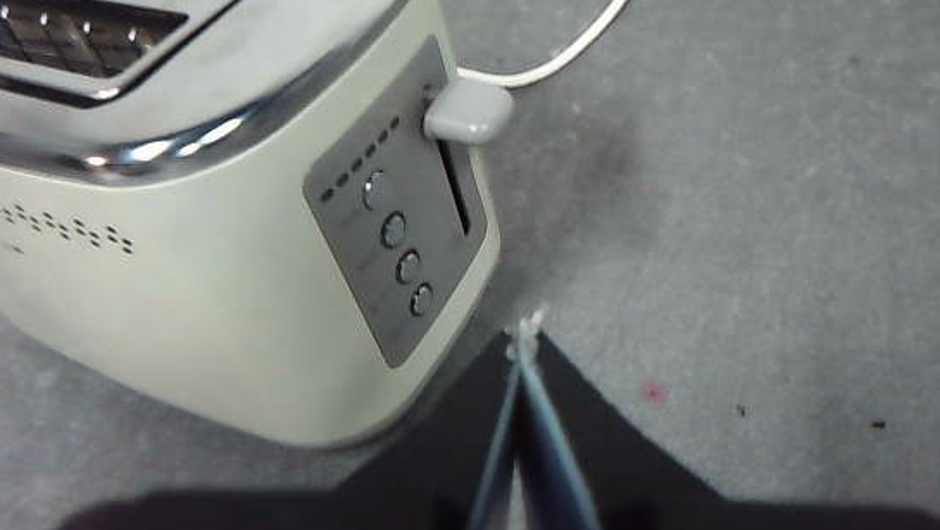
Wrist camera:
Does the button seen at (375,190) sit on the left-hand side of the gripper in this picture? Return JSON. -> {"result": true}
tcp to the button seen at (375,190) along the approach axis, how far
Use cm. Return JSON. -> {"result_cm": 13.5}
